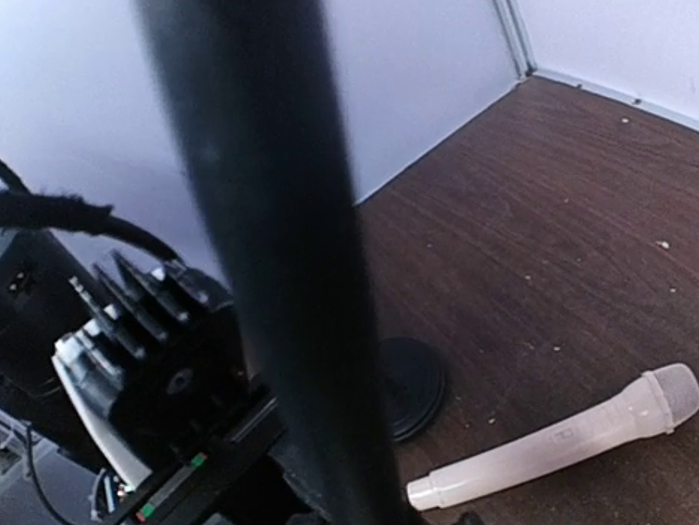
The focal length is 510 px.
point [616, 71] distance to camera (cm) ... 59
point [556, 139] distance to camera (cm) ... 59
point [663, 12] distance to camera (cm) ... 45
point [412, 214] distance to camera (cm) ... 62
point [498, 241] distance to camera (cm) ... 53
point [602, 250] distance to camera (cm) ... 45
